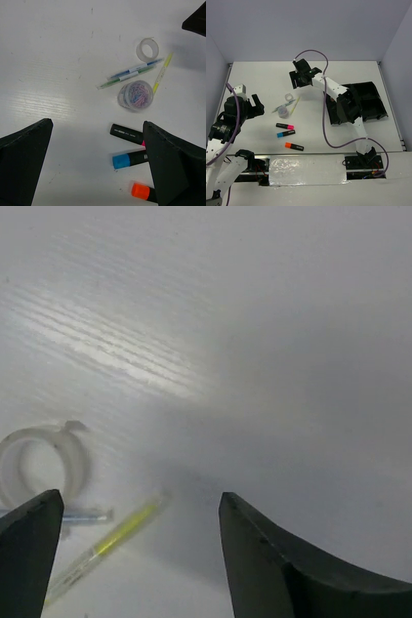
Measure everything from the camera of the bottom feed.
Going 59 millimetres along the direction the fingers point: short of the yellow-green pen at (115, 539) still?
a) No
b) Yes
a)
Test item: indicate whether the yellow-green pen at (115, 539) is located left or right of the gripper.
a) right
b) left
b)
